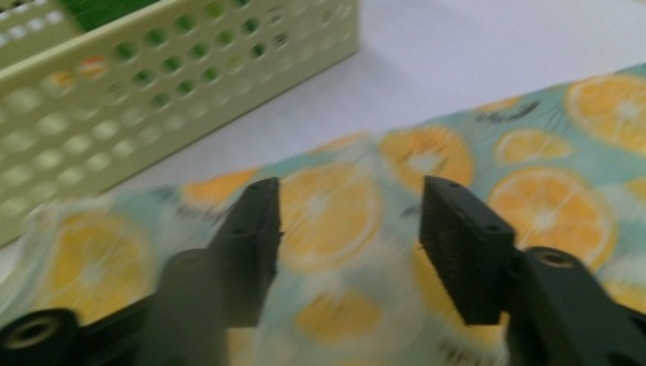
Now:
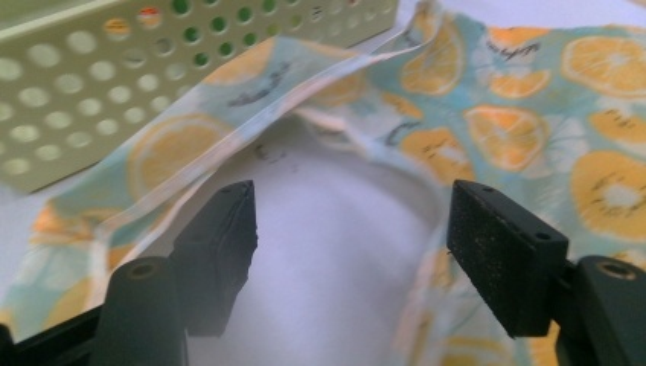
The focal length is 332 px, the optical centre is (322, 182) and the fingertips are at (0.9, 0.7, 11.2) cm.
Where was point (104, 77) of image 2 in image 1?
[54, 129]
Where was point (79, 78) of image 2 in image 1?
[30, 133]
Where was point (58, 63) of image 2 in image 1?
[6, 121]
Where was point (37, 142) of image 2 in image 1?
out of view
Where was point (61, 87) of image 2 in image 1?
[13, 144]
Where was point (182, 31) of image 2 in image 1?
[131, 76]
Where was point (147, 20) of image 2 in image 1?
[89, 71]
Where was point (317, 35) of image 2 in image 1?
[288, 61]
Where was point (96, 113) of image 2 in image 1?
[56, 165]
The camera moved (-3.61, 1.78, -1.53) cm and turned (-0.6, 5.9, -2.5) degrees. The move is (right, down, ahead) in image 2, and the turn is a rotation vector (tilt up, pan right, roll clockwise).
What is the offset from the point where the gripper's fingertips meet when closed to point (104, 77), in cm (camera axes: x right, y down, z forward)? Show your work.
Same point in image 1: (54, 129)
Lens distortion: small
Corrected for the turn = (54, 129) rotated by (0.6, -5.9, 2.5) degrees = (-5, 107)
Shift in x = -5 - 104 = -109 px
Pixels from centre = -5 - 322 = -327 px
Depth = (focal length · move right - pixels from centre · move ahead) / shift = (332 · (-3.61) - (-327) · (-1.53)) / (-109) = (-1198.52 - 500.31) / (-109) = -1698.83 / (-109) = 15.6 cm
Right of the camera = (x - centre x) · depth / focal length = (104 - 322) · 15.6 / 332 = -10.2 cm
Down from the camera = (y - centre y) · depth / focal length = (77 - 182) · 15.6 / 332 = -4.9 cm
Offset = (right, down, depth) - fingertips = (-10.2, -4.9, 15.6) - (0.9, 0.7, 11.2) = (-11.1, -5.6, 4.4) cm
If I closed now, would that point be between the fingertips? no
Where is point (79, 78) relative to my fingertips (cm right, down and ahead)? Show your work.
Same point in image 1: (30, 133)
Lens distortion: small
Corrected for the turn = (30, 133) rotated by (0.6, -5.9, 2.5) degrees = (-35, 109)
Shift in x = -35 - 79 = -114 px
Pixels from centre = -35 - 322 = -357 px
Depth = (focal length · move right - pixels from centre · move ahead) / shift = (332 · (-3.61) - (-357) · (-1.53)) / (-114) = (-1198.52 - 546.21) / (-114) = -1744.73 / (-114) = 15.3 cm
Right of the camera = (x - centre x) · depth / focal length = (79 - 322) · 15.3 / 332 = -11.2 cm
Down from the camera = (y - centre y) · depth / focal length = (78 - 182) · 15.3 / 332 = -4.8 cm
Offset = (right, down, depth) - fingertips = (-11.2, -4.8, 15.3) - (0.9, 0.7, 11.2) = (-12.1, -5.5, 4.1) cm
If I closed now, would that point be between the fingertips? no
